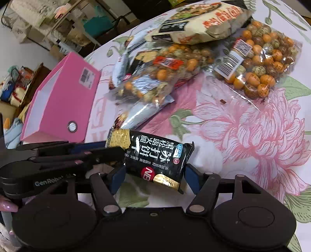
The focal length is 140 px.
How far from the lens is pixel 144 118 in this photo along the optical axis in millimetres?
201

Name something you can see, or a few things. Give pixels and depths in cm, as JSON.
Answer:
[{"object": "black cracker packet", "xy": [155, 157], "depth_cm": 15.5}]

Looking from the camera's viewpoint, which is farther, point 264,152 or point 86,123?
point 86,123

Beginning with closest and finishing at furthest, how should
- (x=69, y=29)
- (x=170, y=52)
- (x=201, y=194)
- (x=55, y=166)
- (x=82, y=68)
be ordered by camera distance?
(x=201, y=194) → (x=55, y=166) → (x=170, y=52) → (x=82, y=68) → (x=69, y=29)

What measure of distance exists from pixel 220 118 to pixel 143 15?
5.025 ft

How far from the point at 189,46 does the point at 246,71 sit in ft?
0.321

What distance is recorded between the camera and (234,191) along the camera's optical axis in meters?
0.065

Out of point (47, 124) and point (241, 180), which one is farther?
point (47, 124)

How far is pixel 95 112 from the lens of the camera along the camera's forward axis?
304mm

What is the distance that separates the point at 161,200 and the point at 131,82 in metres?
0.169

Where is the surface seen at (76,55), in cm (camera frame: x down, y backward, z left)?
(-19.0, -27.4, 18.0)

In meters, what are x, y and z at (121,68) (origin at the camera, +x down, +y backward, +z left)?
(-0.134, -0.263, 0.062)

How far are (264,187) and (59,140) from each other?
33.8 cm

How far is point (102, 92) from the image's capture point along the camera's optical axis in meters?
0.313

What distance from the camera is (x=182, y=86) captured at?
20.0 cm

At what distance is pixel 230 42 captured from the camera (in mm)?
174

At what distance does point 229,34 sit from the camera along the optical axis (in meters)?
0.142

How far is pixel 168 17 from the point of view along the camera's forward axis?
0.966ft
